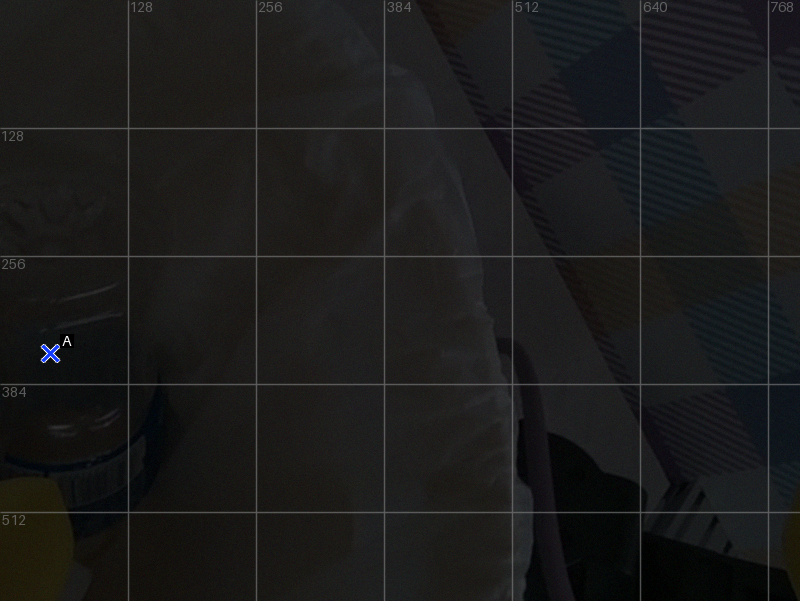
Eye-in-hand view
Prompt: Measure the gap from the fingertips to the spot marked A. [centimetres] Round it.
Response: 15 cm.

